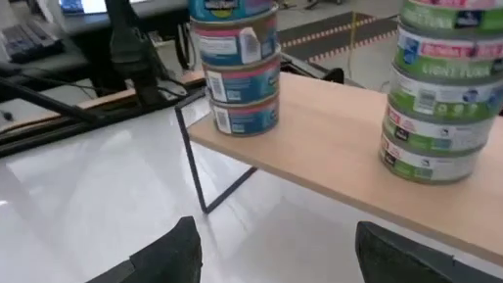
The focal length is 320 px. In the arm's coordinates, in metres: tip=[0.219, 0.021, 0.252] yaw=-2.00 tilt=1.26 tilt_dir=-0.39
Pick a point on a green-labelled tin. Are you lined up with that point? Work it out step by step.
Green-labelled tin: at (467, 103)
Where the gripper would land, going straight down: below the picture
Error right in the picture ≈ 0.139 m
Error up in the picture ≈ 0.133 m
Picture right, in the arm's axes = (cos(yaw), sin(yaw)) = (cos(-2.00), sin(-2.00)) = (-0.416, -0.909)
Picture up, in the arm's axes = (-sin(yaw), cos(yaw)) = (0.909, -0.416)
Move = error right × picture right + error up × picture up = 0.139 × (-0.416, -0.909) + 0.133 × (0.909, -0.416) = (0.063, -0.182) m
Goal = tip + move = (0.219, 0.021) + (0.063, -0.182) = (0.282, -0.161) m
Length of the move = √(0.063² + (-0.182)²) = 0.193 m
Lined up (within 0.02 m)? 0.193 ≥ 0.02, so no
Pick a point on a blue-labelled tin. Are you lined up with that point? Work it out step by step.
Blue-labelled tin: at (236, 42)
Where the gripper would land, going straight down: below the picture
Error right in the picture ≈ -0.024 m
Error up in the picture ≈ 0.238 m
Picture right, in the arm's axes = (cos(yaw), sin(yaw)) = (cos(-2.00), sin(-2.00)) = (-0.416, -0.909)
Picture up, in the arm's axes = (-sin(yaw), cos(yaw)) = (0.909, -0.416)
Move = error right × picture right + error up × picture up = -0.024 × (-0.416, -0.909) + 0.238 × (0.909, -0.416) = (0.226, -0.077) m
Goal = tip + move = (0.219, 0.021) + (0.226, -0.077) = (0.445, -0.056) m
Length of the move = √(0.226² + (-0.077)²) = 0.239 m
Lined up (within 0.02 m)? 0.239 ≥ 0.02, so no
